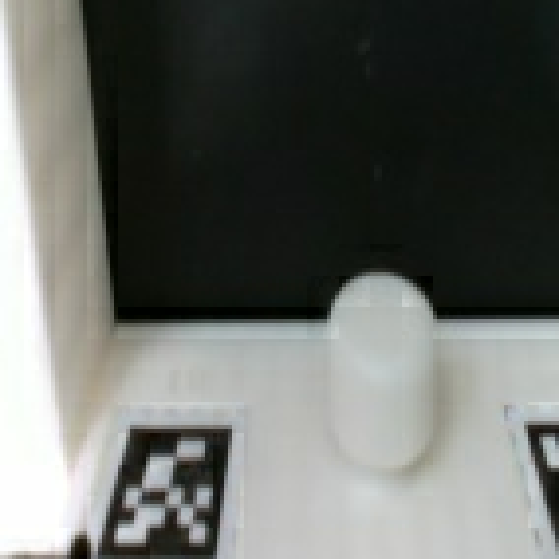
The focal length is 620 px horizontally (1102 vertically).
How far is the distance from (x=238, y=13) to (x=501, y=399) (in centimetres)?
6.9

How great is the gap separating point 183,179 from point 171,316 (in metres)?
0.019

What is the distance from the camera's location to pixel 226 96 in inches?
4.95

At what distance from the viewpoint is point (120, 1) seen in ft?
0.401

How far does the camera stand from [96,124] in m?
0.129

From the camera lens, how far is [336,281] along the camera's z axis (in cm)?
13.5

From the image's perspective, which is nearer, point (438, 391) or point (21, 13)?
point (21, 13)

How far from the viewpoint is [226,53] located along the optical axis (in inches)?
4.86

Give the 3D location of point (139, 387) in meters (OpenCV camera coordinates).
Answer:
(-0.029, 0.013, 0.132)

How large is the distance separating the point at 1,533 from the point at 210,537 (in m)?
0.042

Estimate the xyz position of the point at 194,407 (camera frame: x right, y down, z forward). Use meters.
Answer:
(-0.017, 0.015, 0.129)

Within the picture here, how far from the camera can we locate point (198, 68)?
4.91 inches

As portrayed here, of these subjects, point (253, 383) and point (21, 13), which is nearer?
point (21, 13)

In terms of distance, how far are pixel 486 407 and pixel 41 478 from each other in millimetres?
87

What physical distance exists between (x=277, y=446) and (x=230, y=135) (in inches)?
1.45

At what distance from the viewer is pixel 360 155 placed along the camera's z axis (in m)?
0.127

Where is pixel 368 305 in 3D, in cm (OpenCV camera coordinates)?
(1.7, 0.3, 11.5)

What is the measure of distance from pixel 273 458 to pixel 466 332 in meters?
0.046

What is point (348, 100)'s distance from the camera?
124 millimetres

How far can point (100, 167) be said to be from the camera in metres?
0.132
